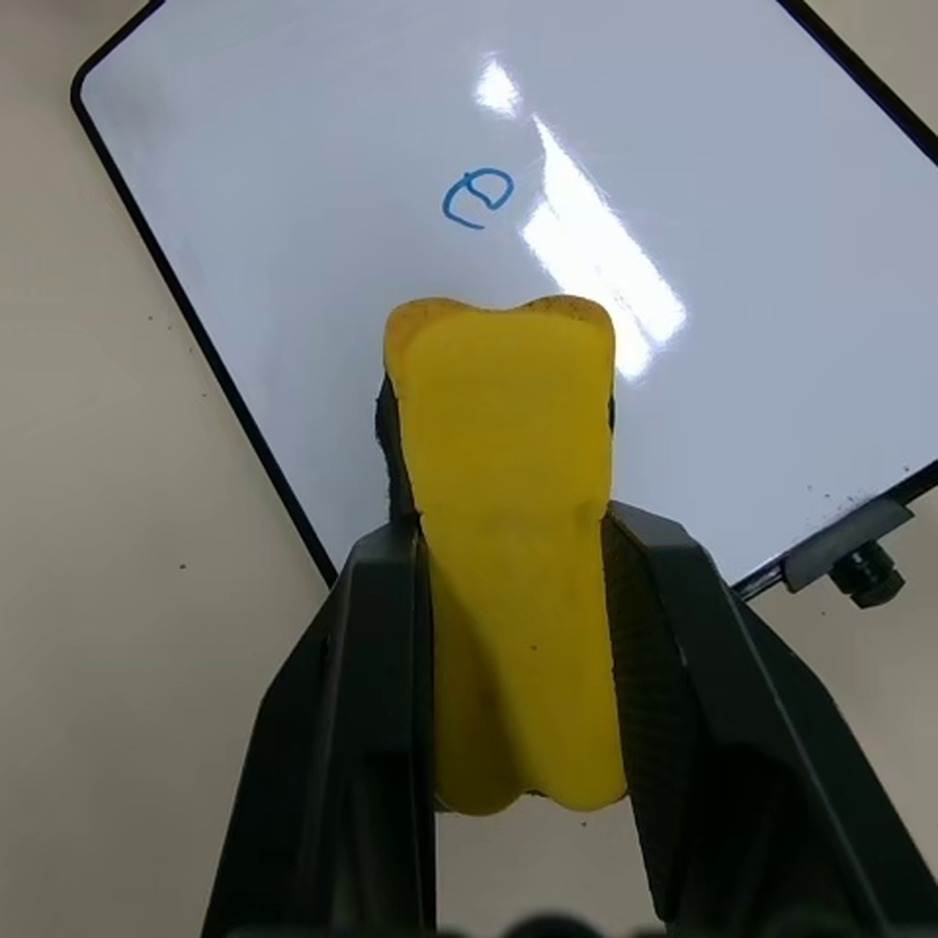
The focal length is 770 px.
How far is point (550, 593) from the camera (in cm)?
9.3
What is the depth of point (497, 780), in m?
0.090
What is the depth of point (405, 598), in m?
0.078
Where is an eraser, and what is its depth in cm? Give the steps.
Pixel: (507, 528)
Edges: (499, 309), (512, 802)
Size in pixels = sqrt((512 - 499)^2 + (802 - 309)^2) = 493 px
True size ≈ 6.1 cm
Distance = focal length * true size / size in pixels = 770 * 6.1 / 493 = 9.5 cm
